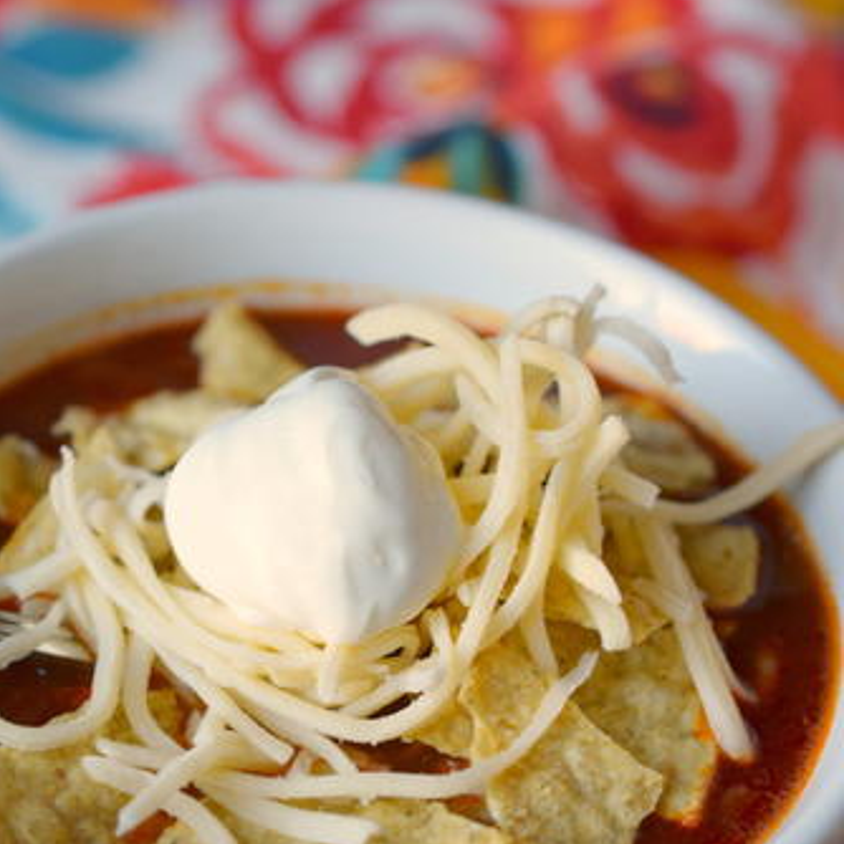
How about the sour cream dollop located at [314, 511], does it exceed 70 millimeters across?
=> no
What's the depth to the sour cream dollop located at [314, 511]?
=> 35.7 centimeters
